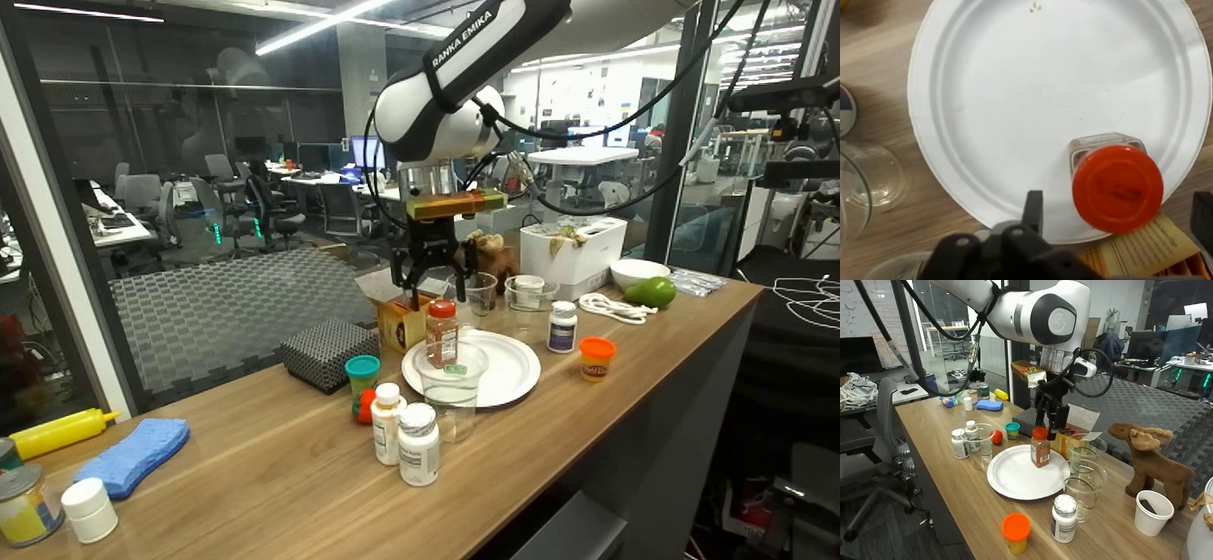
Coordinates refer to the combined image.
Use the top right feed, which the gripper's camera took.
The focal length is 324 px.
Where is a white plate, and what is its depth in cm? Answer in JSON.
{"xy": [1057, 75], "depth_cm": 25.1}
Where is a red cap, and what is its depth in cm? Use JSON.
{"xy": [1117, 190], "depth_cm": 15.3}
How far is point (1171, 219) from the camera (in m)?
0.269
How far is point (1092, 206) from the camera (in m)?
0.154
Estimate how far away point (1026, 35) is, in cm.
24.6
